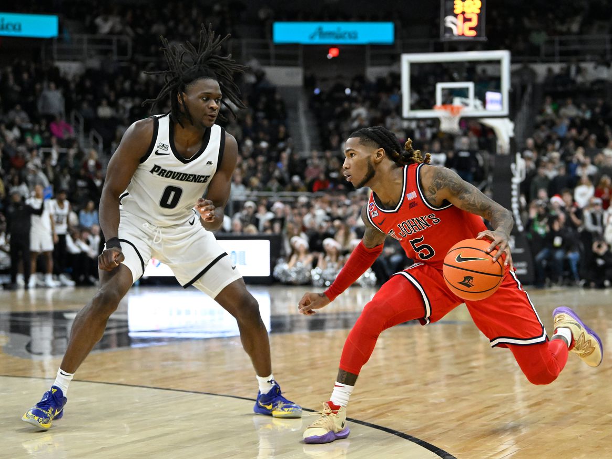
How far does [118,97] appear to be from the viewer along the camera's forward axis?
2227 cm

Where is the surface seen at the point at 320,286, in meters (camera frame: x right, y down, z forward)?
(0.27, 1.07, 15.28)

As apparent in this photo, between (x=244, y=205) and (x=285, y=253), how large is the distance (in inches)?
84.0

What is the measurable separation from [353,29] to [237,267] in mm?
14753

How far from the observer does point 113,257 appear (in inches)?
184

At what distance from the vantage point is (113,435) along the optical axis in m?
4.52

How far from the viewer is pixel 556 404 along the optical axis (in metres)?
5.37

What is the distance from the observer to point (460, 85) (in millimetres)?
15476

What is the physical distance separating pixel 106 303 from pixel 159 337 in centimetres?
392

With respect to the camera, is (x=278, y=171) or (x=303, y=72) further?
(x=303, y=72)

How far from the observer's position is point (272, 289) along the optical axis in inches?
583

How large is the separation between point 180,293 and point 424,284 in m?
9.63

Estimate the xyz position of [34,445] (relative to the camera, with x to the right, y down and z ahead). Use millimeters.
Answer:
(-1421, 1131, 4286)

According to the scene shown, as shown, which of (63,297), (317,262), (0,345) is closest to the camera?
(0,345)

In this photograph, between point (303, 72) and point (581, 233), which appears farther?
point (303, 72)

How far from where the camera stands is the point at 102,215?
16.2 feet

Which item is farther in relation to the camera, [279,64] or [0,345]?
[279,64]

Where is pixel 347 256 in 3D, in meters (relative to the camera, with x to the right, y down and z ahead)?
(0.77, 0.50, 15.24)

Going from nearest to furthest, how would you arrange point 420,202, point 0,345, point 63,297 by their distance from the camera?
point 420,202 < point 0,345 < point 63,297

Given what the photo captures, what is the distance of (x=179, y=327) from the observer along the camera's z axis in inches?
370

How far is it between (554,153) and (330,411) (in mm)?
14799

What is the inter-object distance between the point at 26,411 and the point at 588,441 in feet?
10.7

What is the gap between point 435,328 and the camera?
932 cm
